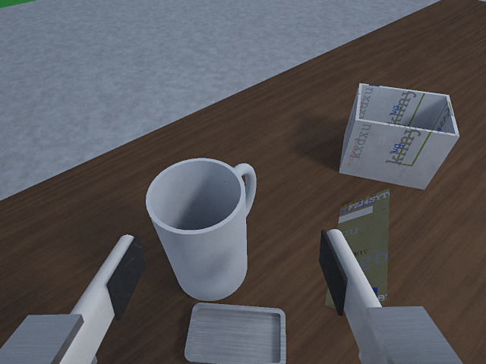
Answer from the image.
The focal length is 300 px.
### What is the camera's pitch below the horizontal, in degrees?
48

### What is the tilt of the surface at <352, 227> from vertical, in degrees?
40

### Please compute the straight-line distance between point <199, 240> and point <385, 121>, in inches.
12.2

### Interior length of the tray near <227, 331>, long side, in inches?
2.8

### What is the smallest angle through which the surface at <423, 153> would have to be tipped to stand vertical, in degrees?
0

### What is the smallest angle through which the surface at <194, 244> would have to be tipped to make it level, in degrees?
90

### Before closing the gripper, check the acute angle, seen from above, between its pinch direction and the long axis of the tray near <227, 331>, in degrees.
5

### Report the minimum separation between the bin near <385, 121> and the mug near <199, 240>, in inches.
5.0

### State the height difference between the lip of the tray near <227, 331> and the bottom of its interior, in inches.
0.3

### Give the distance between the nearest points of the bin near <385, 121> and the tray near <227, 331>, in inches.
7.5

